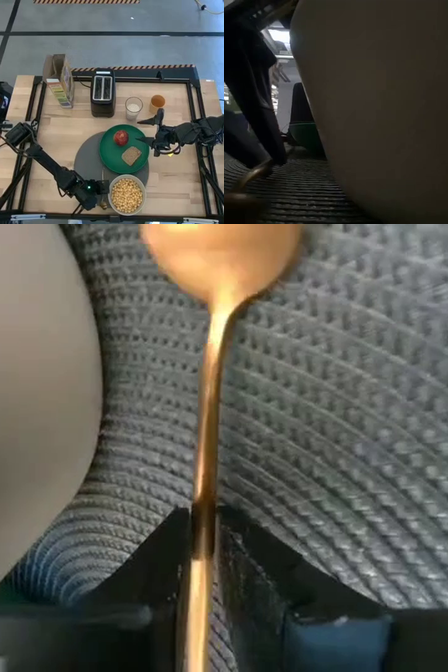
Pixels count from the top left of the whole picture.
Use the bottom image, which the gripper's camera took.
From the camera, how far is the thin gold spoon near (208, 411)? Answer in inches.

4.2in

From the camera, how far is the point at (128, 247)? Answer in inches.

4.5in

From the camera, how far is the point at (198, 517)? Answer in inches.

4.2in

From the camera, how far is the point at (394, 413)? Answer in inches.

3.6in

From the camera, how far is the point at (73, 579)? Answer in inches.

6.7in

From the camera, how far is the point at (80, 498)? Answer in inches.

6.1in

